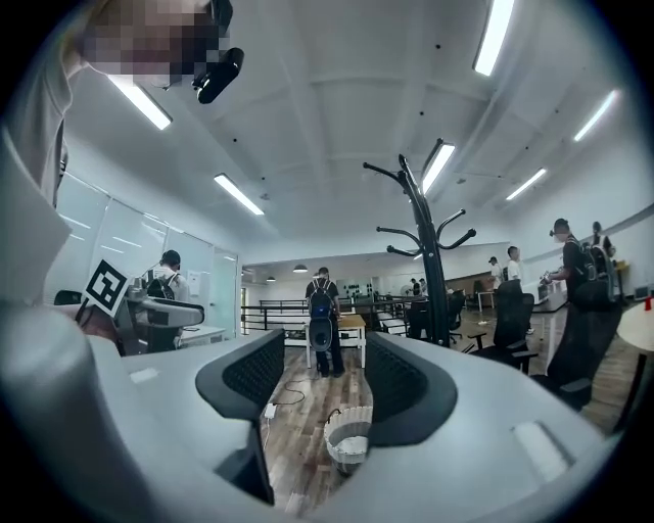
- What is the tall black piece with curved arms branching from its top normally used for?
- Hanging coats and bags
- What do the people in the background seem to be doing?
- Standing and working at tables
- Of the spot seen at (429, 256) and the spot at pixel (248, 144), which is a longer way from the camera?
- the spot at pixel (248, 144)
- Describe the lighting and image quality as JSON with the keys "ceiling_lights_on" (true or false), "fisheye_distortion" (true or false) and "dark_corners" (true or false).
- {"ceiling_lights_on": true, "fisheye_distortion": true, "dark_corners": true}
